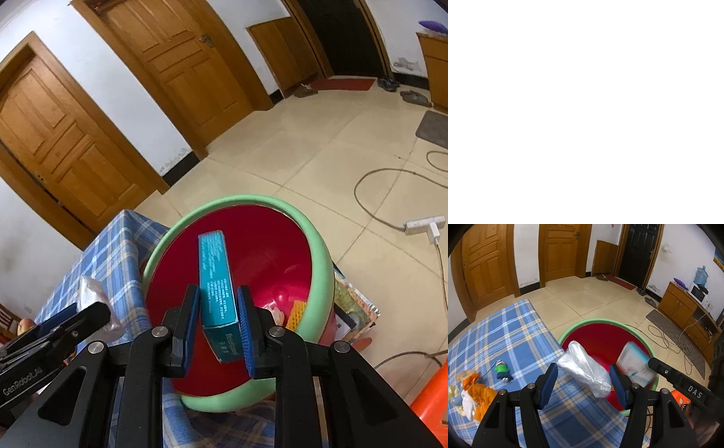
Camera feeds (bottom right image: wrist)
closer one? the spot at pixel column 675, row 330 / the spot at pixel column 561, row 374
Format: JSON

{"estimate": "spot at pixel column 561, row 374"}

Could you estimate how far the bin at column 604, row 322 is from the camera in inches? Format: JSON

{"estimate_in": 11.3}

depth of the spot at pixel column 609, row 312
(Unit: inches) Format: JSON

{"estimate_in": 48.8}

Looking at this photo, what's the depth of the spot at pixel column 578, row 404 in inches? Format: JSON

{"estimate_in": 5.3}

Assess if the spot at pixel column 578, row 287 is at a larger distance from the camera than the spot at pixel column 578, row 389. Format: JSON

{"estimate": true}

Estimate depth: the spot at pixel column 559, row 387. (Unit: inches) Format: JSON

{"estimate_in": 5.9}

